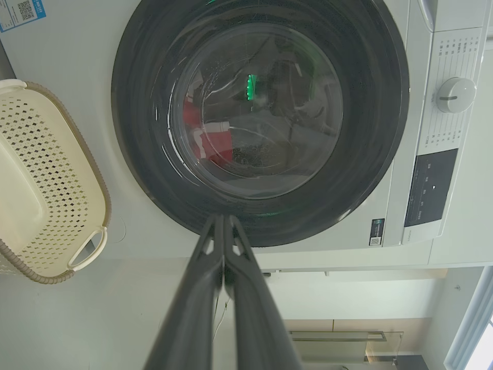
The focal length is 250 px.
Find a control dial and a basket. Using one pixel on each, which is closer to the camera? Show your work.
Control dial: at (456, 94), depth ≈ 38.5 cm
Basket: at (2, 183), depth ≈ 44.0 cm
Compare the depths: 38.5 < 44.0
Answer: control dial
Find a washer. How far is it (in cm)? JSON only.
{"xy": [260, 111], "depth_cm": 47.0}
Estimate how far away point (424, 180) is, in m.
0.454
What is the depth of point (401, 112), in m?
0.367
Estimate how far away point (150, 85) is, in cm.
40.3
